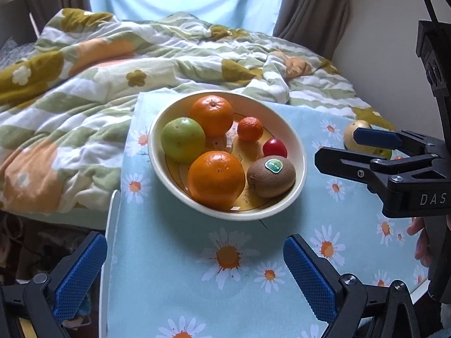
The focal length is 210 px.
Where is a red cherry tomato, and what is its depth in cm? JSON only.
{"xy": [272, 147], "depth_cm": 25.4}
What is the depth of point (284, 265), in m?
0.204
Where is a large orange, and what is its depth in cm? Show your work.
Pixel: (215, 181)
Endpoints: (190, 166), (241, 191)
Size in pixels = sqrt((241 - 190)**2 + (191 - 166)**2) = 57 px
Real size ~ 5.7 cm
Depth = focal length * real size / size in pixels = 210 * 5.7 / 57 = 21.0 cm
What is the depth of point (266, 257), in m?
0.208
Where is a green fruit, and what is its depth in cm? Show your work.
Pixel: (183, 137)
Endpoints: (166, 155), (199, 124)
Size in pixels = sqrt((199 - 166)**2 + (155 - 124)**2) = 45 px
Real size ~ 5.1 cm
Depth = focal length * real size / size in pixels = 210 * 5.1 / 45 = 23.8 cm
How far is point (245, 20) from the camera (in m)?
1.177
